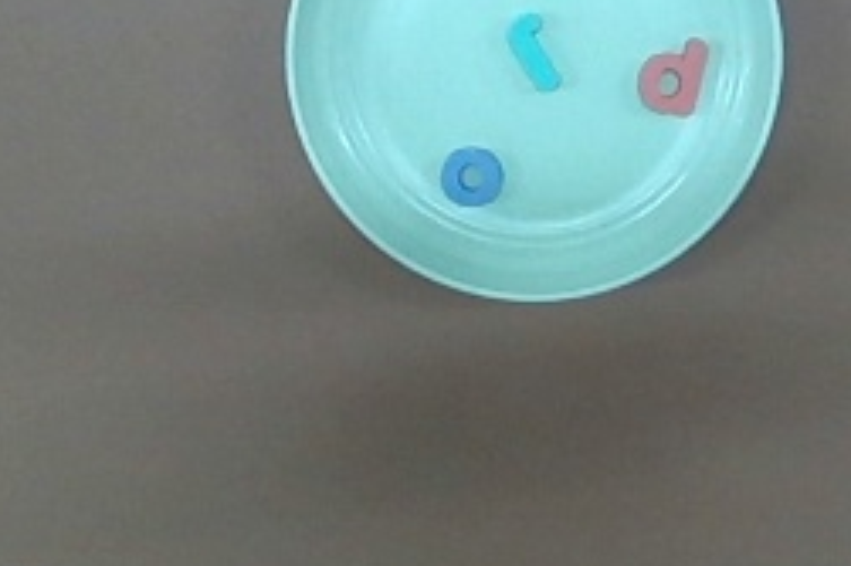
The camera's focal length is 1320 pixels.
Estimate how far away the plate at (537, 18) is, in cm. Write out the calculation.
Real size ≈ 19.7 cm
Edge pixels: (286, 55), (781, 55)
Apparent size = 781 − 286 = 495 px
Distance = focal length × real size / apparent size = 1320 × 19.7 / 495 = 52.5 cm
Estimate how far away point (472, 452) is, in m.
0.572
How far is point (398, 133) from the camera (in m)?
0.544
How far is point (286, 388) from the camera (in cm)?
56.8
